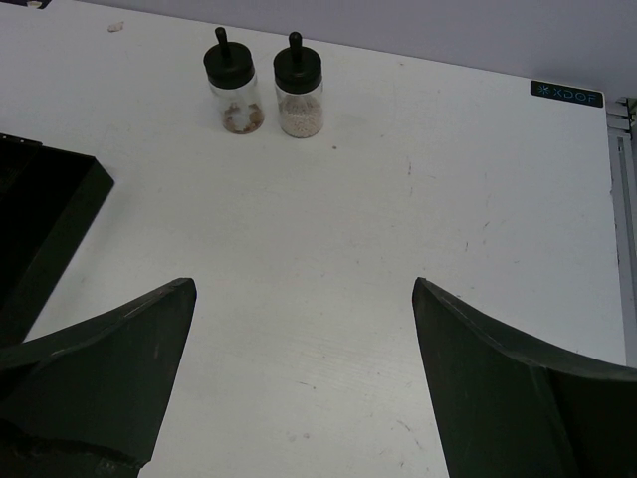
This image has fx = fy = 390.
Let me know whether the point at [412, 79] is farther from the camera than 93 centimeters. No
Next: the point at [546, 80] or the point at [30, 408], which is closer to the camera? Looks like the point at [30, 408].
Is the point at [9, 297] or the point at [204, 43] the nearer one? It's the point at [9, 297].
